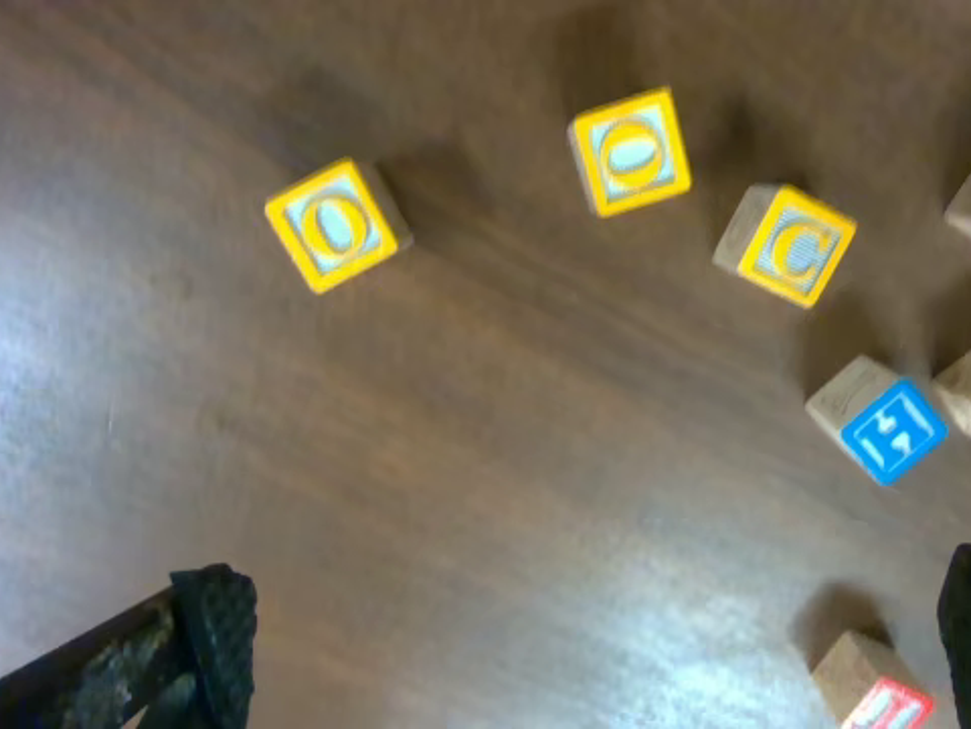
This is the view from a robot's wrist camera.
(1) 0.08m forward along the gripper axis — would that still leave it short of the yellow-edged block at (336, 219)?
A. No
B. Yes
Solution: B.
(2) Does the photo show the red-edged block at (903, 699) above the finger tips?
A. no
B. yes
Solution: A.
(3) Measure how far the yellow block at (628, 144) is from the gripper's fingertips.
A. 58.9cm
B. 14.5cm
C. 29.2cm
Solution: B.
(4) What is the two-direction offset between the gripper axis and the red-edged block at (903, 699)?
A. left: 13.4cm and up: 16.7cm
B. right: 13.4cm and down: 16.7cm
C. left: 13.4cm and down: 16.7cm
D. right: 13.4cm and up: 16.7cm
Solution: B.
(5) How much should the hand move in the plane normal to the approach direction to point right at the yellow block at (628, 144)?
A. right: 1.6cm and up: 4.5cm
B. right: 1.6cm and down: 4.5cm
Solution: A.
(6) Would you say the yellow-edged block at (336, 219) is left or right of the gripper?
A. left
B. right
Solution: A.
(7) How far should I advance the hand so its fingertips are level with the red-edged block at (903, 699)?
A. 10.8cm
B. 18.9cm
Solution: A.
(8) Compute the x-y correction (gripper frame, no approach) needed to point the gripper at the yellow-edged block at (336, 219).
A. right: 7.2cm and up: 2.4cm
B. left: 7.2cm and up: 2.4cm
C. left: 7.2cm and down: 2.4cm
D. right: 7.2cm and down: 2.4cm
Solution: B.
